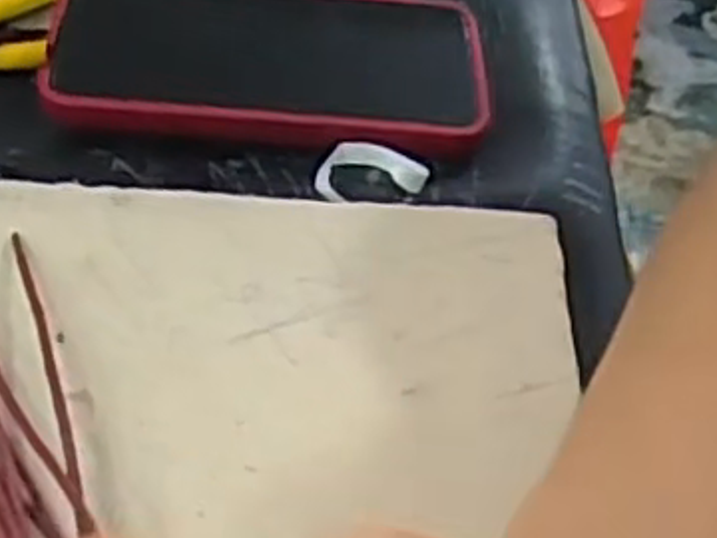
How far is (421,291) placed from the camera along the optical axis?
37.0 cm

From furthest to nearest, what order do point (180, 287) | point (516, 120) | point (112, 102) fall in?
point (516, 120) > point (112, 102) > point (180, 287)

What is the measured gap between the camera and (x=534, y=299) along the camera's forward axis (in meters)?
0.369

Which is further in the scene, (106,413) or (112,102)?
(112,102)

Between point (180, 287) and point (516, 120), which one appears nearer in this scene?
point (180, 287)

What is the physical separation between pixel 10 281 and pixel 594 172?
0.721 ft

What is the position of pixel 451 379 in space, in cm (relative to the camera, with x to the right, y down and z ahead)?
(2.6, 3.1, 34.5)

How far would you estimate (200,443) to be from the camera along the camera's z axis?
1.061ft

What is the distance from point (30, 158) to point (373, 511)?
0.654 ft

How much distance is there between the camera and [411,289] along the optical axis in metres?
0.370

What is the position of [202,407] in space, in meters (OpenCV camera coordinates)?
(-0.043, 0.038, 0.331)

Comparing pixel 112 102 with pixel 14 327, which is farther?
pixel 112 102

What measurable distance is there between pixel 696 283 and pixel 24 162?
0.808 feet

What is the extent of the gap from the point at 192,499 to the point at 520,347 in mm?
105

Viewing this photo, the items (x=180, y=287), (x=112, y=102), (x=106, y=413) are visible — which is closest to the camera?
(x=106, y=413)

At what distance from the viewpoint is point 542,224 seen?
39.4cm

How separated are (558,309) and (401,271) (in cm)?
4.8

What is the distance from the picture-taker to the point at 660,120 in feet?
5.752

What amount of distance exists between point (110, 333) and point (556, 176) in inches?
7.39

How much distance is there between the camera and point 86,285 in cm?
35.7

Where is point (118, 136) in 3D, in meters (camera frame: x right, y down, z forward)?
(-0.087, -0.048, 0.434)

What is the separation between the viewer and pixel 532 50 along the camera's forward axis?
1.671 feet

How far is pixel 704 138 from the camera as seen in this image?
1.761 metres
